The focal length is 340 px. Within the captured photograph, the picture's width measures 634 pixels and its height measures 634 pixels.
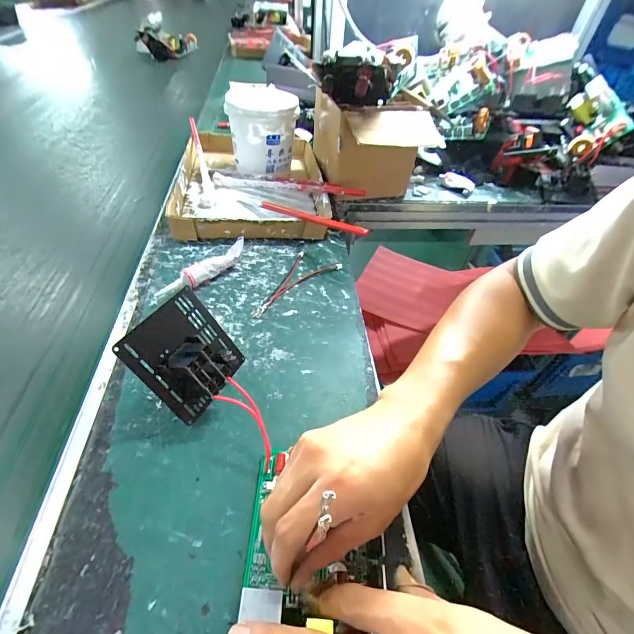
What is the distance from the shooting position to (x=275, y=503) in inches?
8.13

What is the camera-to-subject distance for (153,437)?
30.6 centimetres

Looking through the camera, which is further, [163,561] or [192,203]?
[192,203]

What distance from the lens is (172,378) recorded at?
0.301m

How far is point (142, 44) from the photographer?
149.7cm

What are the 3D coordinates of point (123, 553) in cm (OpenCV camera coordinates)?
(-14.1, 17.2, 24.9)

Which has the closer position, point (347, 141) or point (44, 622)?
point (44, 622)

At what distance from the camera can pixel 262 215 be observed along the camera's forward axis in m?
0.567

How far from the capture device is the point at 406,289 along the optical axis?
1063mm

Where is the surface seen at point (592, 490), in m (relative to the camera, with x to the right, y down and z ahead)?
(0.252, 0.159, 0.313)

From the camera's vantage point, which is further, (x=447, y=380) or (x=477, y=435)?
(x=477, y=435)

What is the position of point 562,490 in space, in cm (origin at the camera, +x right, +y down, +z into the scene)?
(24.3, 17.2, 33.8)

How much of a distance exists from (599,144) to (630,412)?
0.559m

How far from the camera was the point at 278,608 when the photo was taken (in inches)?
7.68

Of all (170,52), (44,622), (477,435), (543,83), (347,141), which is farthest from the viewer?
(170,52)

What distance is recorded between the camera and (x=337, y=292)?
450 millimetres

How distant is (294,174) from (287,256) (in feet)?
0.930

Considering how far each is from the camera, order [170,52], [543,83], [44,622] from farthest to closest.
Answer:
[170,52] > [543,83] > [44,622]

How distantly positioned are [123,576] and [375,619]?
179 millimetres

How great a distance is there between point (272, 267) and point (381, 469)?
13.09 inches

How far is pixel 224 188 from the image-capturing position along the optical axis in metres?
0.620

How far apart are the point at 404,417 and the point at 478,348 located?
0.108 meters

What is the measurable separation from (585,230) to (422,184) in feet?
1.319
